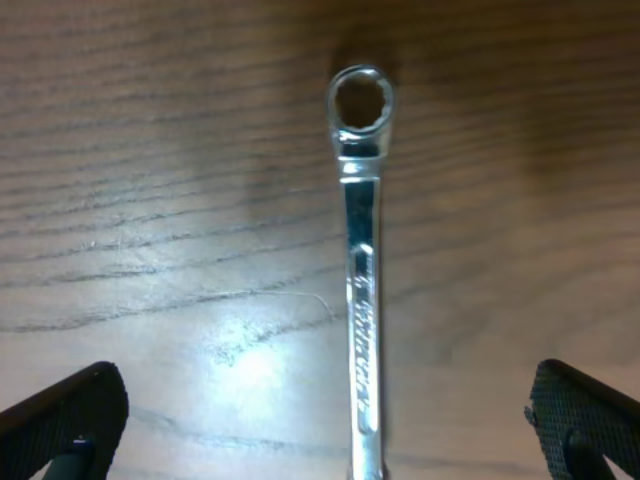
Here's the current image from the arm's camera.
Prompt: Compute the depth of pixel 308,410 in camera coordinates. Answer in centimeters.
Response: Around 16.0 centimeters

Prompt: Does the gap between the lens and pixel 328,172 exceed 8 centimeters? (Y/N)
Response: Y

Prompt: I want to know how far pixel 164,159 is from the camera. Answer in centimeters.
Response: Around 12.9 centimeters

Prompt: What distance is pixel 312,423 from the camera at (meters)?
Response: Around 0.163 meters

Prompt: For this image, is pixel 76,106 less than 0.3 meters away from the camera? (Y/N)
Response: Y

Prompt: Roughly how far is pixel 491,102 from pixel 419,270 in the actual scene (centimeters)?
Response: Around 5.4 centimeters

